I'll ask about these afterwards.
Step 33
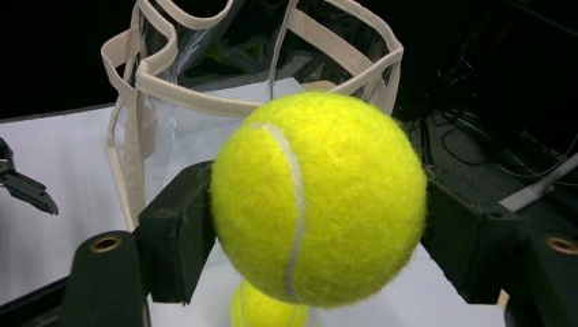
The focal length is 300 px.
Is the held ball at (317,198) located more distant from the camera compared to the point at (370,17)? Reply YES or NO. NO
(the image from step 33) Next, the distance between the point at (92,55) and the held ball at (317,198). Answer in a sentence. My estimate is 131.7 cm.
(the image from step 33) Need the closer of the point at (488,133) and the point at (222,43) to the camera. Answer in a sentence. The point at (222,43) is nearer the lens.
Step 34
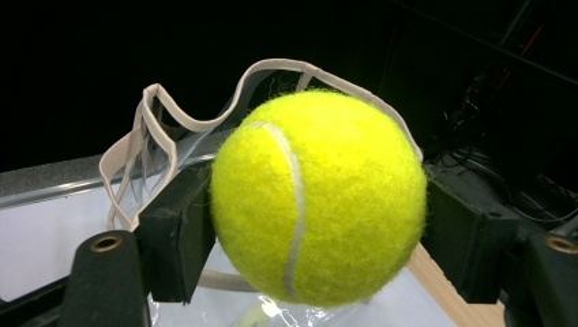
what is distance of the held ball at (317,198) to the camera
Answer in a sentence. I'd estimate 5.6 cm.
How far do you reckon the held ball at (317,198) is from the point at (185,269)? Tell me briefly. Straight line: 3.6 cm.
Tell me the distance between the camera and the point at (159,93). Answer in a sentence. Its depth is about 26.5 cm.
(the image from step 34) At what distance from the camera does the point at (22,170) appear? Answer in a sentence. The camera is 112.9 cm from the point at (22,170).
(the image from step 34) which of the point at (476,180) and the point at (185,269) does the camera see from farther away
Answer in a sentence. I'd go with the point at (476,180).
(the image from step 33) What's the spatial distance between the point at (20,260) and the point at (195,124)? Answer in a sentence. That's roughly 24.8 cm.
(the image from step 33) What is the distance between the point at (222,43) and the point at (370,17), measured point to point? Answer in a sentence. They're about 16.8 cm apart.
